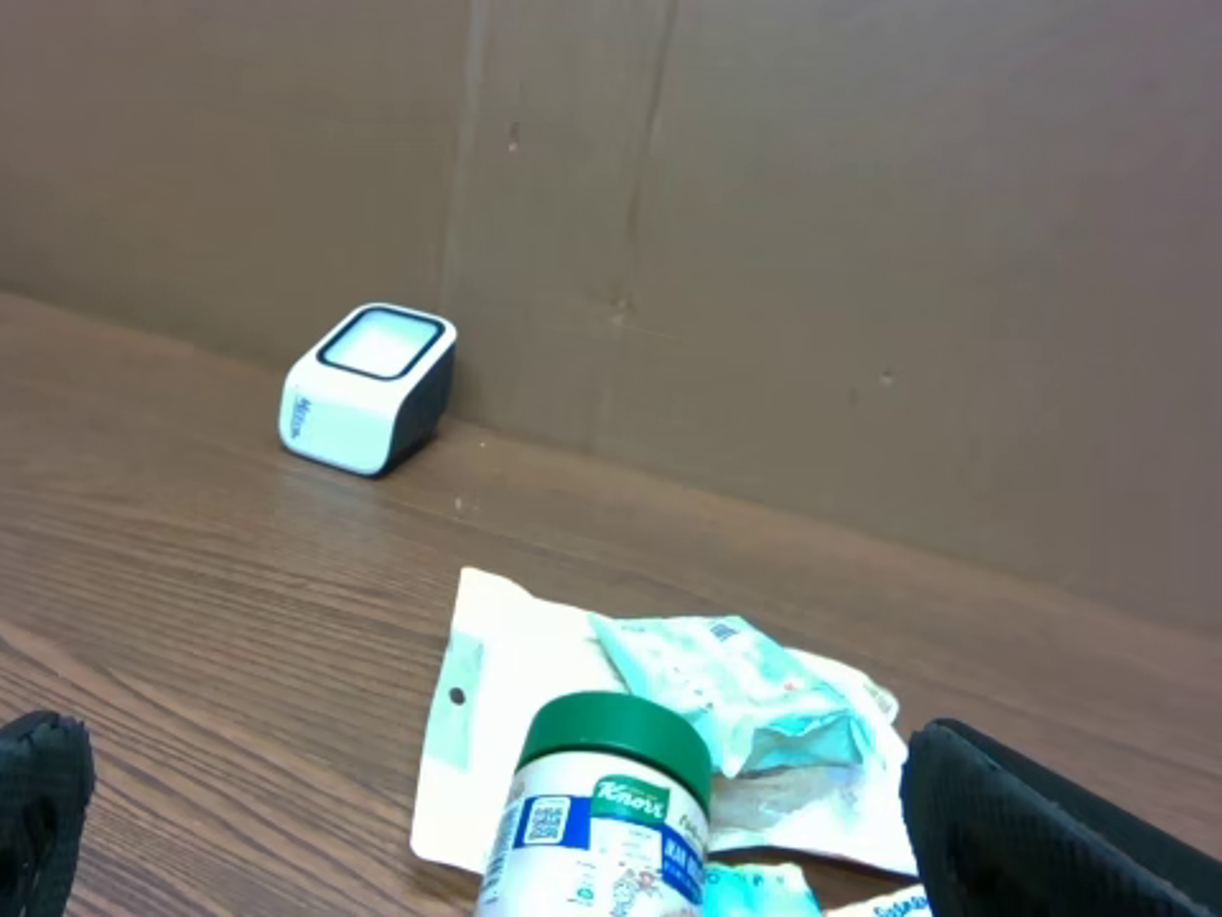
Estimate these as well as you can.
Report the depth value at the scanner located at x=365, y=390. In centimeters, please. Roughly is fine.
approx. 56 cm

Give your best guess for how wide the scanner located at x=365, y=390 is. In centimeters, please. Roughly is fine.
approx. 11 cm

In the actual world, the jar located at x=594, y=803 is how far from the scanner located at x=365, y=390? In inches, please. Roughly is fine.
approx. 14 in

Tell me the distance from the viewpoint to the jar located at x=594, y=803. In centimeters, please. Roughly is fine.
approx. 24 cm

